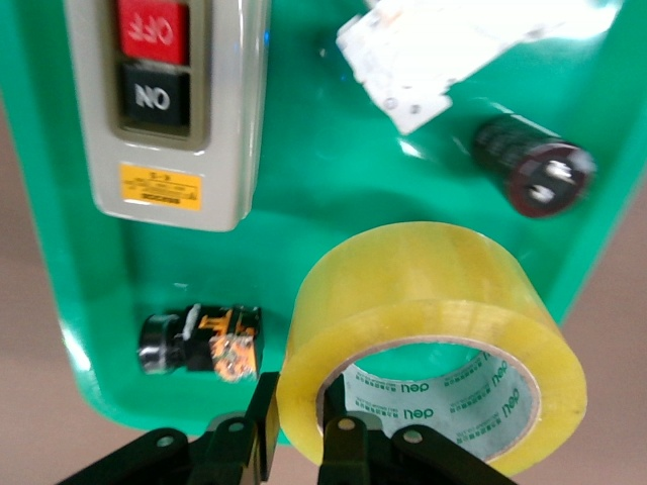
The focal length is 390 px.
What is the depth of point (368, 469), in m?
0.092
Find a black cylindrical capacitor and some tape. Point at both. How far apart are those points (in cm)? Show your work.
Black cylindrical capacitor: pixel (547, 172), depth ≈ 14.1 cm
Tape: pixel (407, 283), depth ≈ 11.4 cm
Offset in the image plane ≈ 6.8 cm
Depth offset = 14.1 - 11.4 = 2.7 cm
Distance = √(offset in the image plane² + depth offset²) = √(6.8² + 2.7²) = 7.3 cm
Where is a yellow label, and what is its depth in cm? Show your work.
Position in the image: (160, 187)
Edge pixels: (121, 181), (200, 193)
Span in pixels = √((200 - 121)² + (193 - 181)²) = 80 px
Physical span ≈ 3.0 cm
Depth = focal length · physical span / span in pixels = 390 · 3.0 / 80 = 14.6 cm
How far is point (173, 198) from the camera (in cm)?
15.0
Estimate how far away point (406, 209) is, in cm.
20.4
